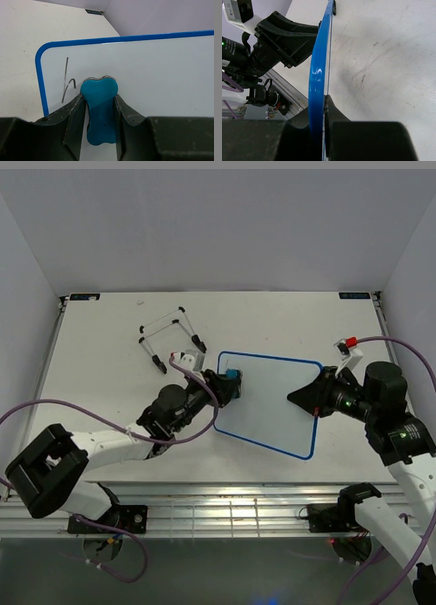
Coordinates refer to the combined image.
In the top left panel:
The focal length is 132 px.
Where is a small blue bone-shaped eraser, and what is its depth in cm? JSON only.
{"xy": [99, 110], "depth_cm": 13.3}
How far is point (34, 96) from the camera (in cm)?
30.0
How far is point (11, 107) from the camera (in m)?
0.27
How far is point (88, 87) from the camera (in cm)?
13.1
